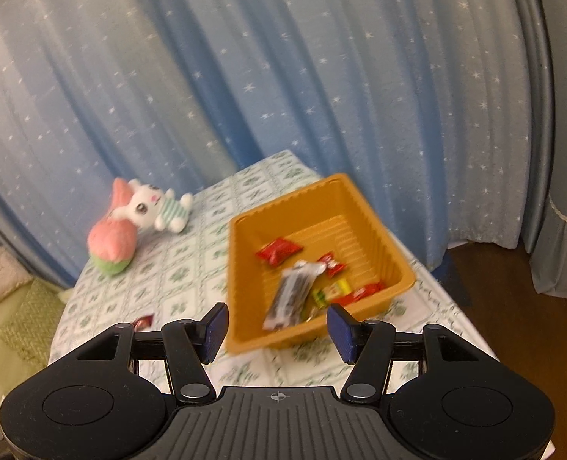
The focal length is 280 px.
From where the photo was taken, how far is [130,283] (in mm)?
587

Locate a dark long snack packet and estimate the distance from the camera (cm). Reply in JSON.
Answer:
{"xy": [289, 299], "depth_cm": 32.4}

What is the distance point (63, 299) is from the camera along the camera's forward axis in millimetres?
1127

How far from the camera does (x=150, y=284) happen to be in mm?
546

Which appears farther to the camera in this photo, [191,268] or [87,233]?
[87,233]

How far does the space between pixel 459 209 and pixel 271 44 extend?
3.245 ft

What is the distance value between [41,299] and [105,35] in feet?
4.051

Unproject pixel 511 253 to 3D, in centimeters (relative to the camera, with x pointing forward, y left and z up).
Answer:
(102.5, -107.9, -9.8)

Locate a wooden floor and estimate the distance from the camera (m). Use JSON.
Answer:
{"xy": [486, 275], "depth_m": 1.022}

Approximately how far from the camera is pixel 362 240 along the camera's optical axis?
398mm

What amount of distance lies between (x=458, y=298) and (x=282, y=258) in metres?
0.968

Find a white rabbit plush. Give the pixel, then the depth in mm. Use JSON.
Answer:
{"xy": [161, 206], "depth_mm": 647}

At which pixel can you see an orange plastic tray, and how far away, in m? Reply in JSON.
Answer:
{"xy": [369, 214], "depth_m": 0.360}

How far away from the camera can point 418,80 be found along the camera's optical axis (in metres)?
0.710

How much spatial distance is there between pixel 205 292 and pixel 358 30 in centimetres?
75.5

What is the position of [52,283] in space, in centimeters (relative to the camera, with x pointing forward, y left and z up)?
(118.6, 129.6, -28.8)

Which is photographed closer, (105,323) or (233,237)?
(233,237)

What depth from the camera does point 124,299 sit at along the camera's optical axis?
54.7cm

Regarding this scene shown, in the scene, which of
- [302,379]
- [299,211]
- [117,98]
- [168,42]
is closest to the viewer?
[302,379]

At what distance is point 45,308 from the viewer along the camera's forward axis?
1.001 m

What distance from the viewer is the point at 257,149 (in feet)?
2.907
